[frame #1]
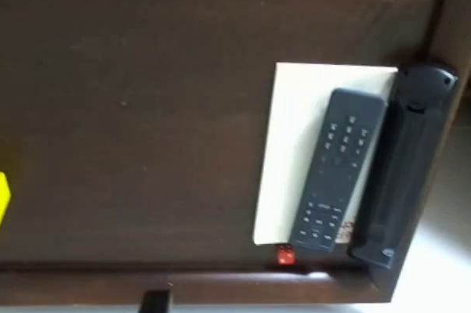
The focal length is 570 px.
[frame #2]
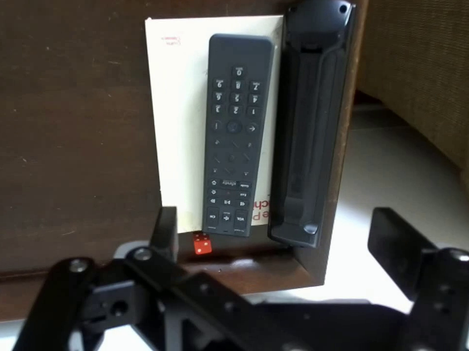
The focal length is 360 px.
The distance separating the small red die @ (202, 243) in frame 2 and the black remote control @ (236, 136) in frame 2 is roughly 12 cm.
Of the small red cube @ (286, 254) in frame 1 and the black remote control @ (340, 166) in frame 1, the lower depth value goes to the black remote control.
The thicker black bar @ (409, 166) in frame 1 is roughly 5 cm across.
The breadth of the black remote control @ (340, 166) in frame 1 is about 5 cm.
